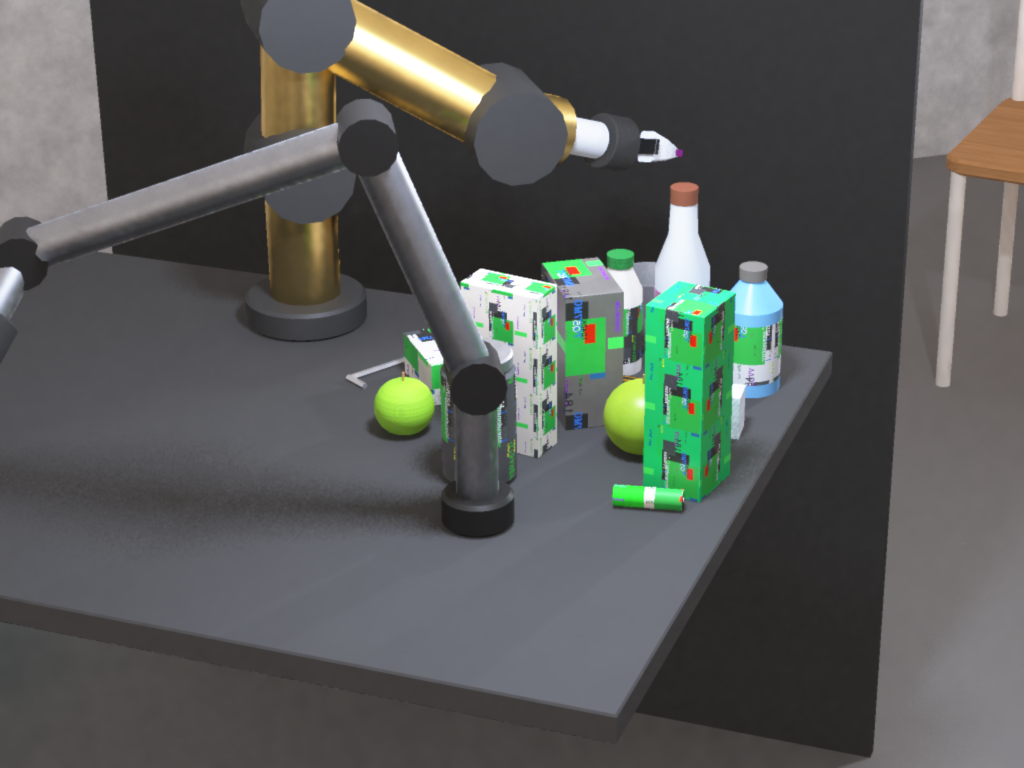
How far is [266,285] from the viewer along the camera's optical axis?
274.1 cm

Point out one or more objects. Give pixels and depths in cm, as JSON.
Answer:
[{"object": "battery", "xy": [648, 497], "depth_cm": 228.3}, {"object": "hex key", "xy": [372, 370], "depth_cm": 259.0}]

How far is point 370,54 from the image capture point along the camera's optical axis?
2553mm

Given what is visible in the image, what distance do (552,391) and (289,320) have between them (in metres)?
0.410

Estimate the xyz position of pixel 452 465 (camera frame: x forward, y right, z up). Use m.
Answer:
(2.328, -0.060, -0.083)

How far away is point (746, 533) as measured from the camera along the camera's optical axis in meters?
3.191

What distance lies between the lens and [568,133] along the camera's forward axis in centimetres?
262.5

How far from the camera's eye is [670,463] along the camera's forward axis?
230.4 centimetres

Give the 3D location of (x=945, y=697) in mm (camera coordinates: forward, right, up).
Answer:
(3409, 645, -466)

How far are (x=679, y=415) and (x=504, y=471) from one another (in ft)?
0.626

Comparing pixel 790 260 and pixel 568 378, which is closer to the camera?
pixel 568 378

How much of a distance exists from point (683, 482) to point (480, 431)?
0.231m

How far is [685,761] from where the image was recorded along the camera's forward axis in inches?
128.57

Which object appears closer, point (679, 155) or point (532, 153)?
point (532, 153)

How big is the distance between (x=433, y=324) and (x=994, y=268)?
2.988 m

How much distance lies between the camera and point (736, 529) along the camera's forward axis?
7.521 feet

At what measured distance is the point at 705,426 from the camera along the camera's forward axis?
7.469 feet

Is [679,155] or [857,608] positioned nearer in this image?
[679,155]
